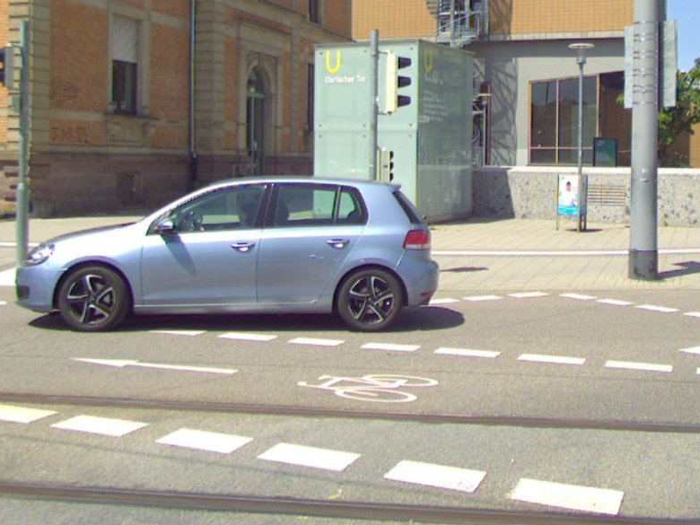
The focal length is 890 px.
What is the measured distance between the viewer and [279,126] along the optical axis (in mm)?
31194

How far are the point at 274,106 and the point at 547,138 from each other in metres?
22.1

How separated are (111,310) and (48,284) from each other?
621 mm

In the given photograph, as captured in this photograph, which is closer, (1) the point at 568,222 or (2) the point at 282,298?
(2) the point at 282,298

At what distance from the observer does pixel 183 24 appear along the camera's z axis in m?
26.8

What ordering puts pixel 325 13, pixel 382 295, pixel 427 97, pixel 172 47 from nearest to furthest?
pixel 382 295 < pixel 427 97 < pixel 172 47 < pixel 325 13

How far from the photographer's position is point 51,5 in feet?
70.9

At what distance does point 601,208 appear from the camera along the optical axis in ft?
73.6

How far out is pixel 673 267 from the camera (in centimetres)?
1403

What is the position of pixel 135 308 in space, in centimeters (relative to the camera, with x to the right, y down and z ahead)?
(-196, 39, 850)

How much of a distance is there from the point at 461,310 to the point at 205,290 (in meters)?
3.01

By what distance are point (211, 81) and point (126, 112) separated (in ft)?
10.4

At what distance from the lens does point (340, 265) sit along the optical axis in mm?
8544

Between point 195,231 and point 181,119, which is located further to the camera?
point 181,119

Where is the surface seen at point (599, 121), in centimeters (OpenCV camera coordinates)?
(1241, -672, 4316)

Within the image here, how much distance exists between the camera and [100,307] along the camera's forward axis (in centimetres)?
843

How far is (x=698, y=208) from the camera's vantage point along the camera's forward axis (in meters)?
21.2

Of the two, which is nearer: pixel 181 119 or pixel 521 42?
pixel 181 119

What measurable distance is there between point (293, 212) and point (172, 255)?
1570 millimetres

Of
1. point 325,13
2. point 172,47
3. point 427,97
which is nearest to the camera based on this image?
point 427,97

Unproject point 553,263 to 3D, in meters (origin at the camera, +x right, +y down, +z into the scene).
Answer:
(3.29, 0.02, 14.29)

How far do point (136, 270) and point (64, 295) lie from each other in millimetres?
683

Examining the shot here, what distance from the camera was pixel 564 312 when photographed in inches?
389
